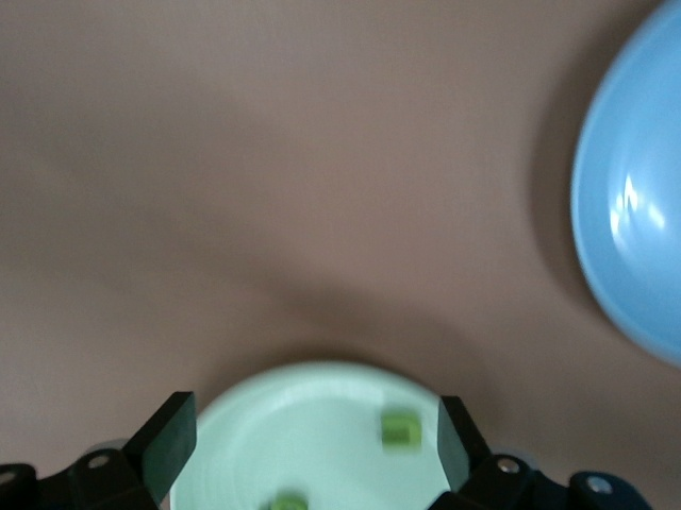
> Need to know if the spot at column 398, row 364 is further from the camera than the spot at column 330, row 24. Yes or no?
Yes.
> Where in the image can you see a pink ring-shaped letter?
I can't see the pink ring-shaped letter here.
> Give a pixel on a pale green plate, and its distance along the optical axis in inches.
column 319, row 426, 10 in
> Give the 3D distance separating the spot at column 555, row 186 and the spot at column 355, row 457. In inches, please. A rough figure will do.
Approximately 8 in.
